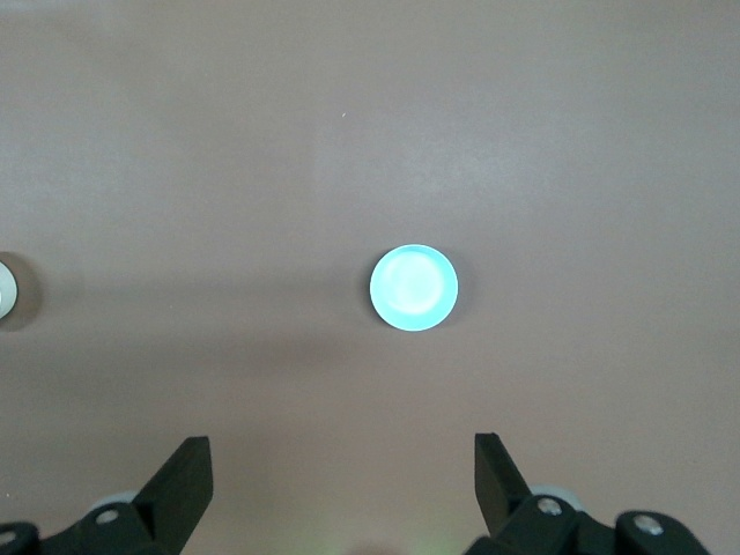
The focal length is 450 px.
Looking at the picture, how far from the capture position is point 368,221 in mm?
638

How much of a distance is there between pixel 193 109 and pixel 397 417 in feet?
1.751

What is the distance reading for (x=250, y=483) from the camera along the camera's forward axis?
0.693 meters

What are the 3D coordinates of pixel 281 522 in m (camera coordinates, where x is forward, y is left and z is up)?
(0.703, 0.145, -0.384)

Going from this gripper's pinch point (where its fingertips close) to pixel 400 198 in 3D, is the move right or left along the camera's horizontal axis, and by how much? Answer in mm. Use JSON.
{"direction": "right", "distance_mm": 50}

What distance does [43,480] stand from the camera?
27.48 inches

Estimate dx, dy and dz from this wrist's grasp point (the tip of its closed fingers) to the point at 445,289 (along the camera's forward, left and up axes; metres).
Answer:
(0.460, -0.112, 0.045)

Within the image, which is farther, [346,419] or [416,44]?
[346,419]

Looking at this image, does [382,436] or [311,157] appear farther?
[382,436]

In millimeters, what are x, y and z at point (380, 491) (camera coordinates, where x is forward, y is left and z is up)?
(694, -12, -331)

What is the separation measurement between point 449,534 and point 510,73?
0.695 metres

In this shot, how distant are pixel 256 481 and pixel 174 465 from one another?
63.4 centimetres

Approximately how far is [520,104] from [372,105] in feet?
0.667

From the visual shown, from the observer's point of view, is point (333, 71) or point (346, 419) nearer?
point (333, 71)

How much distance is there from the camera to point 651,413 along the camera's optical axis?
675 mm

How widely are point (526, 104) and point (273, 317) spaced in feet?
1.531

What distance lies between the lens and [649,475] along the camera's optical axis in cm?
68.9

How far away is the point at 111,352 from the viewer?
668mm

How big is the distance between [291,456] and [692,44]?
0.813 m

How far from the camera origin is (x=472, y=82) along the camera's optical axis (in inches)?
23.95

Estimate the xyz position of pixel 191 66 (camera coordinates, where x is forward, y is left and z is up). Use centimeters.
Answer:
(61.0, 24.9, 29.2)

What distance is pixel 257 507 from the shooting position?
69.9 centimetres

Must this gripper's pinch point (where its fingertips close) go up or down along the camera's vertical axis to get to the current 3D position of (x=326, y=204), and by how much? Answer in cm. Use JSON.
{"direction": "up", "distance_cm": 16.6}

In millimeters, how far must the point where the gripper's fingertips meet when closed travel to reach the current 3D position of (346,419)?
537

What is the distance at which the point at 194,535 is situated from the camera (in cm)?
70.8
